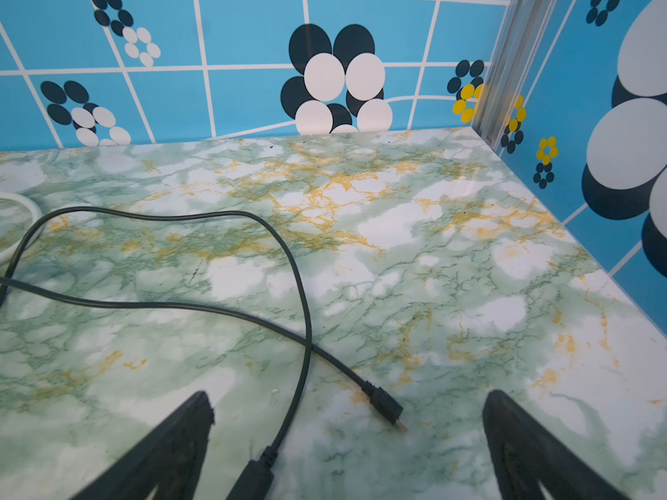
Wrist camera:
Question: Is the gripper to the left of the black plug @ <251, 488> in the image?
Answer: no

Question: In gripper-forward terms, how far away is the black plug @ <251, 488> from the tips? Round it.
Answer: Looks like 1 cm.

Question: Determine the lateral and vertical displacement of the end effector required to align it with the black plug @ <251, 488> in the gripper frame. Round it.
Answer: It's 4 cm to the left and 7 cm down in the gripper's frame.

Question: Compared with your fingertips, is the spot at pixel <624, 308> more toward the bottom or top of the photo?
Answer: The spot at pixel <624, 308> is closer to the top edge than the fingertips.

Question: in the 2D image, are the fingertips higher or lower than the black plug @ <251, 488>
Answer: In the 2D image, the fingertips appear higher than the black plug @ <251, 488>.

